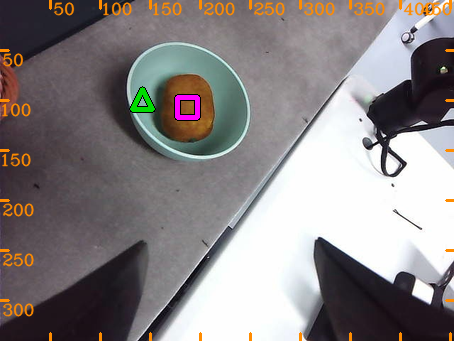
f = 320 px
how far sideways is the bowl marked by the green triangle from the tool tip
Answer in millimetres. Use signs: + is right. -93
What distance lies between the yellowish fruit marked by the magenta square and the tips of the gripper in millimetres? 212
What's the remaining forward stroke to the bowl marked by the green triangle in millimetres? 229
